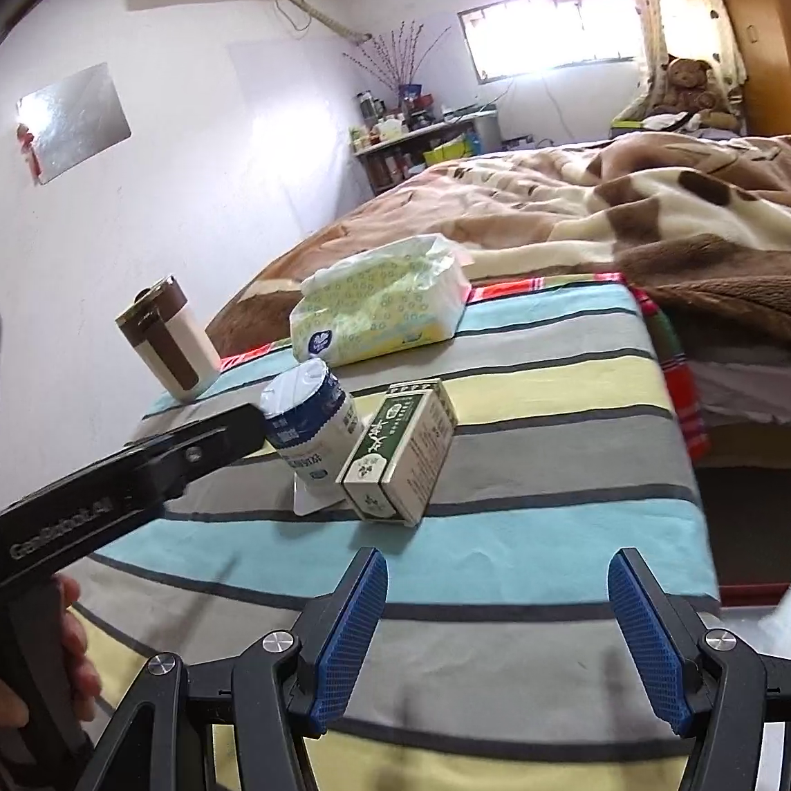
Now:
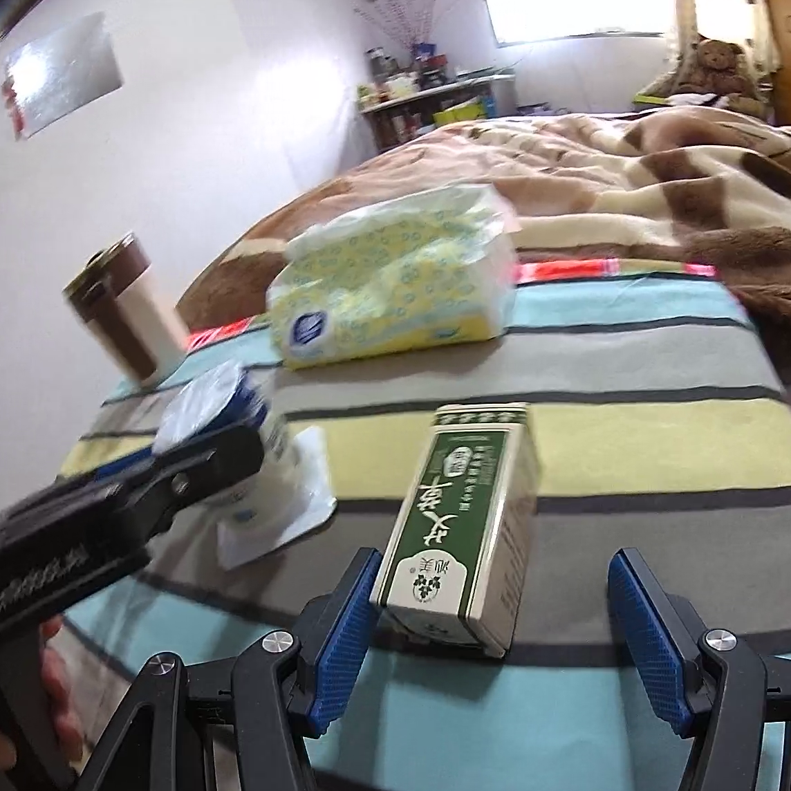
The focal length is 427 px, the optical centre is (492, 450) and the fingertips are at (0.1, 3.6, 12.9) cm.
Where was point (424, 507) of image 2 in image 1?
[371, 435]
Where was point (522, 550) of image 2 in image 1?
[427, 456]
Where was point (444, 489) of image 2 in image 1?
[384, 425]
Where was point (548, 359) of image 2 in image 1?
[480, 348]
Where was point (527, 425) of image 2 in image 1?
[437, 389]
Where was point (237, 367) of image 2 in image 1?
[263, 377]
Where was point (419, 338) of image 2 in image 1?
[396, 343]
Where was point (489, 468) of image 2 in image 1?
[409, 413]
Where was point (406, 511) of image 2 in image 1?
[361, 437]
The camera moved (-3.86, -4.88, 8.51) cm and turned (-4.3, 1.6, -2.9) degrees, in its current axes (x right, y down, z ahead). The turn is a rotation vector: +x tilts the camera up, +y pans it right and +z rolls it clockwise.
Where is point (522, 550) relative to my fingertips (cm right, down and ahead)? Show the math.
In image 1: (427, 456)
Lens distortion: small
Corrected for the turn = (427, 456) rotated by (4.3, -1.6, 2.9) degrees = (415, 420)
Disparity in y = 420 − 550 = -130 px
Pixels from centre = 420 − 450 = -30 px
Depth = (focal length × move down − pixels from centre × move ahead) ÷ disparity = (427 × (-4.88) − (-30) × 8.51) ÷ (-130) = (-2083.76 − (-255.3)) ÷ (-130) = -1828.46 ÷ (-130) = 14.1 cm
Right of the camera = (x − centre x) × depth ÷ focal length = (522 − 492) × 14.1 ÷ 427 = 1.0 cm
Down from the camera = (y − centre y) × depth ÷ focal length = (550 − 450) × 14.1 ÷ 427 = 3.3 cm
Offset = (right, down, depth) − fingertips = (1.0, 3.3, 14.1) − (0.1, 3.6, 12.9) = (0.9, -0.3, 1.2) cm
Is that point where the fingertips would close? maybe
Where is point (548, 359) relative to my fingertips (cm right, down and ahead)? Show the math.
In image 1: (480, 348)
Lens distortion: small
Corrected for the turn = (480, 348) rotated by (4.3, -1.6, 2.9) degrees = (474, 313)
Disparity in x = 474 − 548 = -74 px
Pixels from centre = 474 − 492 = -18 px
Depth = (focal length × move right − pixels from centre × move ahead) ÷ disparity = (427 × (-3.86) − (-18) × 8.51) ÷ (-74) = (-1648.22 − (-153.18)) ÷ (-74) = -1495.04 ÷ (-74) = 20.2 cm
Right of the camera = (x − centre x) × depth ÷ focal length = (548 − 492) × 20.2 ÷ 427 = 2.6 cm
Down from the camera = (y − centre y) × depth ÷ focal length = (359 − 450) × 20.2 ÷ 427 = -4.3 cm
Offset = (right, down, depth) − fingertips = (2.6, -4.3, 20.2) − (0.1, 3.6, 12.9) = (2.5, -7.9, 7.3) cm
Is that point where the fingertips would close? no
